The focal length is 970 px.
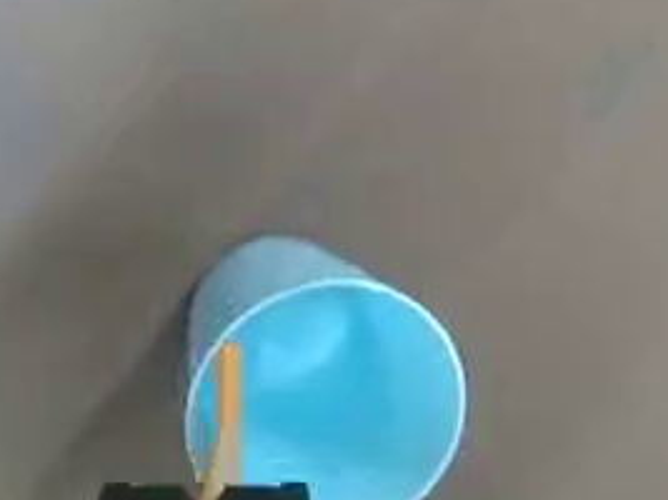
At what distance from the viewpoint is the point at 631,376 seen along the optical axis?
392 mm

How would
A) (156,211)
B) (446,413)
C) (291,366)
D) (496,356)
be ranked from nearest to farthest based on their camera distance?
(446,413) → (156,211) → (291,366) → (496,356)

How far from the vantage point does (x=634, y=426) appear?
0.398 metres

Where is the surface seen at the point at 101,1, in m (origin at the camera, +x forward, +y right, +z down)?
(0.295, -0.073, -0.078)

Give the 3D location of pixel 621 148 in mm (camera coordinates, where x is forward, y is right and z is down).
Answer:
(368, 107, -38)

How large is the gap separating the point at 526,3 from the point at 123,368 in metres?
0.189

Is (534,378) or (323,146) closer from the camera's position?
(323,146)

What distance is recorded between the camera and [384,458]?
28.8 cm

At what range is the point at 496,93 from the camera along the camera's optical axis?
34.7 cm

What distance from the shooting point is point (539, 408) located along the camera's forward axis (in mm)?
381

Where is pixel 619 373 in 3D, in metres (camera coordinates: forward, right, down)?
(0.390, 0.112, 0.049)

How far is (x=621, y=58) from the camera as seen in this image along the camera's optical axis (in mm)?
360

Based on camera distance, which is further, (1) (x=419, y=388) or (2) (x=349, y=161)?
(2) (x=349, y=161)

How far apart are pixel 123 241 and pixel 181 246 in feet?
0.063

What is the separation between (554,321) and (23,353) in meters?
0.195

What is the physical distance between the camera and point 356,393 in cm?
32.0

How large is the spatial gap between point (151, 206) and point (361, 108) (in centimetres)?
7.9

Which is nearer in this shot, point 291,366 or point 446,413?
point 446,413

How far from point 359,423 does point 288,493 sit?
16.8 centimetres

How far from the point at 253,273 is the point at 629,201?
163mm

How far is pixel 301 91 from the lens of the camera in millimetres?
323

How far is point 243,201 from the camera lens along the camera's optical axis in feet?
1.063

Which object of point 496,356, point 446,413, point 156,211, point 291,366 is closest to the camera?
point 446,413
